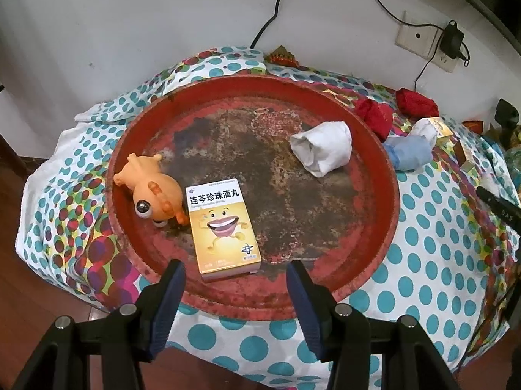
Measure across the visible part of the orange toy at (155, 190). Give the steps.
Real size ≈ 4.3 cm
Edges: (133, 203), (175, 180)
Apparent size = √((175 − 133)² + (203 − 180)²) = 48 px
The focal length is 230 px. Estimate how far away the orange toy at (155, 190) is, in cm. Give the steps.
Distance = focal length × real size ÷ apparent size = 230 × 4.3 ÷ 48 = 20.6 cm
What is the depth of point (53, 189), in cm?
37.9
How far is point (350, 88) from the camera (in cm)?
37.5
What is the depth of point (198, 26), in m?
0.379
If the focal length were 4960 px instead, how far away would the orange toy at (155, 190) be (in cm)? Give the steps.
Distance = focal length × real size ÷ apparent size = 4960 × 4.3 ÷ 48 = 444.3 cm
